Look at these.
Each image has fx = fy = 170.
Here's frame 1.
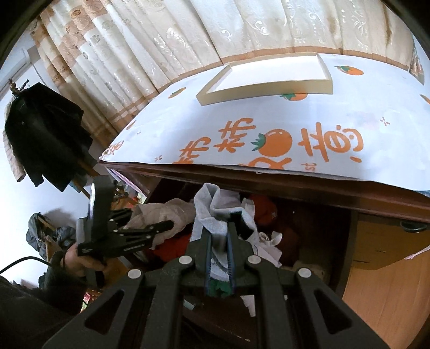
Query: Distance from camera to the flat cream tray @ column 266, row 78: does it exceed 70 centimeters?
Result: no
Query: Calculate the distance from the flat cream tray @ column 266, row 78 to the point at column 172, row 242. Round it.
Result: Straight line: 44 centimeters.
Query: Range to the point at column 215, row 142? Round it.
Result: That's 26 centimeters.
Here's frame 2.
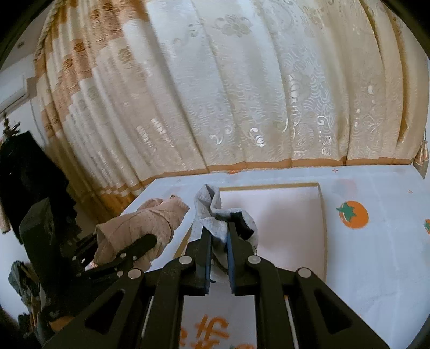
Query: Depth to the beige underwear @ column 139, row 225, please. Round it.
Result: Depth: 18 centimeters.
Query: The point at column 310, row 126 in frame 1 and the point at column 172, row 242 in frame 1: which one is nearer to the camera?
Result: Closer: the point at column 310, row 126 in frame 1
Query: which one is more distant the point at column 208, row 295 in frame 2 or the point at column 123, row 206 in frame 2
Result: That's the point at column 123, row 206 in frame 2.
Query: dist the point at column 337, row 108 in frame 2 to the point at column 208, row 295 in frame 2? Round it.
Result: 54 centimeters
